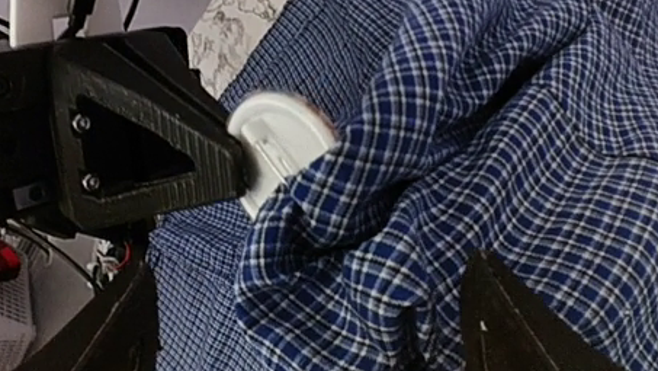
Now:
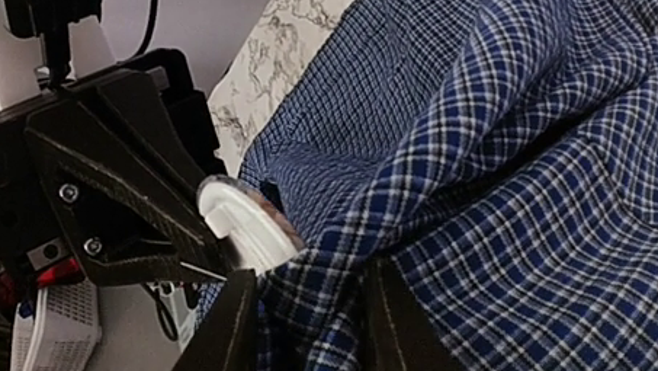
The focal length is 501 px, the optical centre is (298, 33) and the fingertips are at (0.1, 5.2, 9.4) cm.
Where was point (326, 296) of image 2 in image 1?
[351, 186]
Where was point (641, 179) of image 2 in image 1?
[590, 118]
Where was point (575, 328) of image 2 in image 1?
[554, 245]
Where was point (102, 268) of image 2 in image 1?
[96, 204]
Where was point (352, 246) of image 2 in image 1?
[372, 141]
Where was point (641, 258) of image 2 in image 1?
[599, 182]
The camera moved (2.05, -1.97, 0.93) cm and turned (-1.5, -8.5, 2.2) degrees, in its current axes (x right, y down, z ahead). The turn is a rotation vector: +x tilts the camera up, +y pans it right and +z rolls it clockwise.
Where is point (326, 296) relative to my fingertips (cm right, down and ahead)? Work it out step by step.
Same point in image 1: (351, 186)
Lens distortion: too large to triangulate
Depth by eye ≈ 8.5 cm
Right of the camera ≈ 0.5 cm
Down from the camera ≈ 4.9 cm
Offset = (right, down, depth) − fingertips = (0.5, 4.9, 8.5) − (0.1, 5.2, 9.4) = (0.4, -0.3, -0.9) cm
Would the fingertips close on that exact spot? yes
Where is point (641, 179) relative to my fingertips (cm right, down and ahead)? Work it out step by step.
Same point in image 1: (590, 118)
Lens distortion: too large to triangulate
Depth by eye ≈ 13.3 cm
Right of the camera ≈ 11.3 cm
Down from the camera ≈ 4.8 cm
Offset = (right, down, depth) − fingertips = (11.3, 4.8, 13.3) − (0.1, 5.2, 9.4) = (11.2, -0.4, 3.9) cm
Would the fingertips close on that exact spot? no
